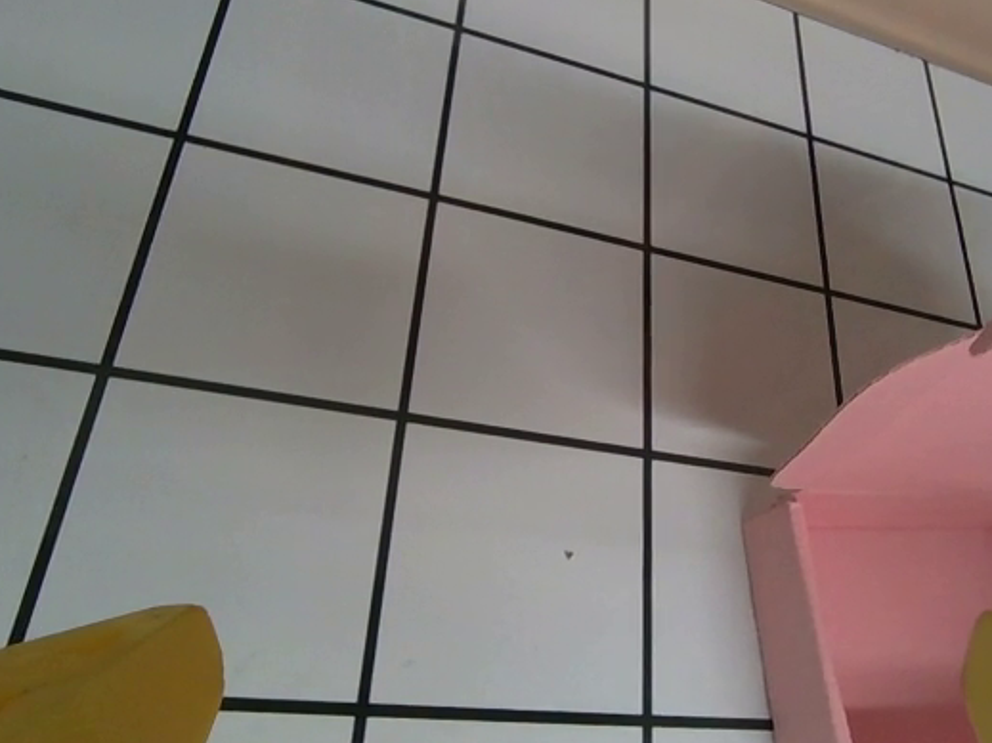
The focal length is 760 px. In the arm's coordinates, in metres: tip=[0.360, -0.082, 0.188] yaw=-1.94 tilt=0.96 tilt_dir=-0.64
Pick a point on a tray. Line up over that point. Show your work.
Tray: pixel (929, 615)
Going straight down, the gripper lands at: (387, 699)
Gap right in the image: about 0.228 m
Gap up in the image: about 0.038 m
Image right, in the arm's axes = (cos(yaw), sin(yaw)) = (cos(-1.94), sin(-1.94)) = (-0.361, -0.933)
Image up, in the arm's axes = (-sin(yaw), cos(yaw)) = (0.933, -0.361)
Move = gap right * image right + gap up * image up = 0.228 * (-0.361, -0.933) + 0.038 * (0.933, -0.361) = (-0.047, -0.226) m
Goal = tip + move = (0.360, -0.082) + (-0.047, -0.226) = (0.313, -0.308) m
Length of the move = sqrt((-0.047)^2 + (-0.226)^2) = 0.231 m
Lined up before moving (within 0.02 m)? 0.231 >= 0.02, so no
